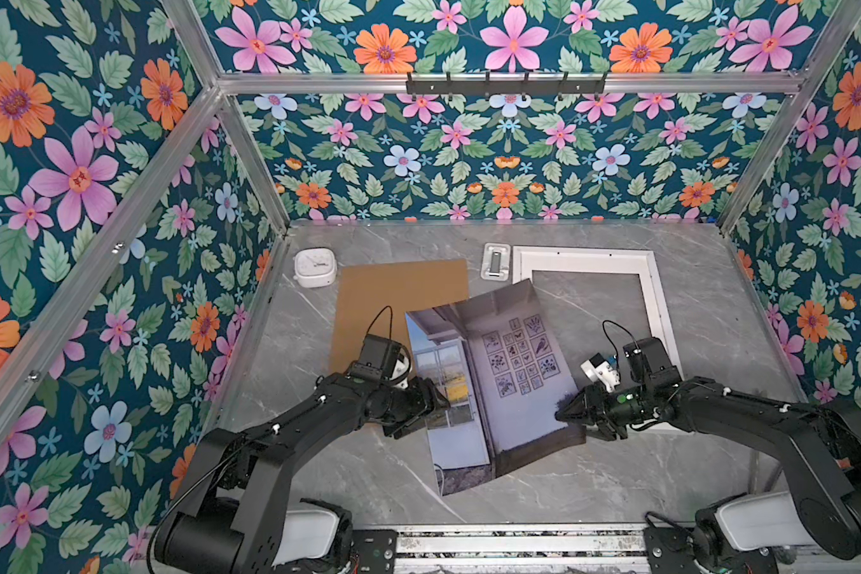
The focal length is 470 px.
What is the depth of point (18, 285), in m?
0.569
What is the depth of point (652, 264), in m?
1.110
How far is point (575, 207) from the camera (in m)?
1.228
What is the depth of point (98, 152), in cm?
68.7
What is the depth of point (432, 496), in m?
0.816
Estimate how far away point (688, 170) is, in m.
1.134
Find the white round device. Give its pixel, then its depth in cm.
(315, 268), 108.7 cm
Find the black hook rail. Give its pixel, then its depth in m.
(447, 86), 0.929 m
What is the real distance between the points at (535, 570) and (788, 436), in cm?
47.4
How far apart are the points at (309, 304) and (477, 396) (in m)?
0.446
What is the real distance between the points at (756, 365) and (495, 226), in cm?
66.8
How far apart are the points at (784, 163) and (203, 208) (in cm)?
124.6
